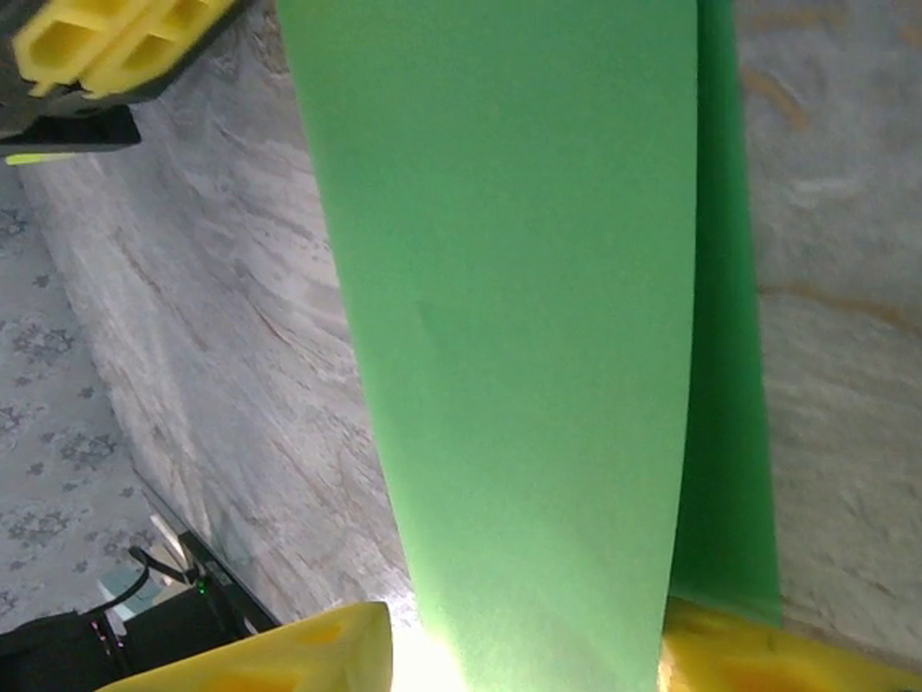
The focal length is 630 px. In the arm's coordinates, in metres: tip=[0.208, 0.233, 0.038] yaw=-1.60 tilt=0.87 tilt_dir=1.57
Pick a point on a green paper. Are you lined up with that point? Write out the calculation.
Green paper: at (503, 146)
Going straight down, the gripper lands at: (618, 554)
Error right in the picture ~ -0.026 m
Error up in the picture ~ 0.063 m
Picture right, in the arm's axes = (cos(yaw), sin(yaw)) = (cos(-1.60), sin(-1.60)) = (-0.029, -1.000)
Picture up, in the arm's axes = (-sin(yaw), cos(yaw)) = (1.000, -0.029)
Move = error right * picture right + error up * picture up = -0.026 * (-0.029, -1.000) + 0.063 * (1.000, -0.029) = (0.064, 0.024) m
New position = tip + move = (0.208, 0.233) + (0.064, 0.024) = (0.272, 0.257) m
Distance to move = sqrt(0.064**2 + 0.024**2) = 0.068 m
Lined up (within 0.02 m)? 0.068 >= 0.02, so no
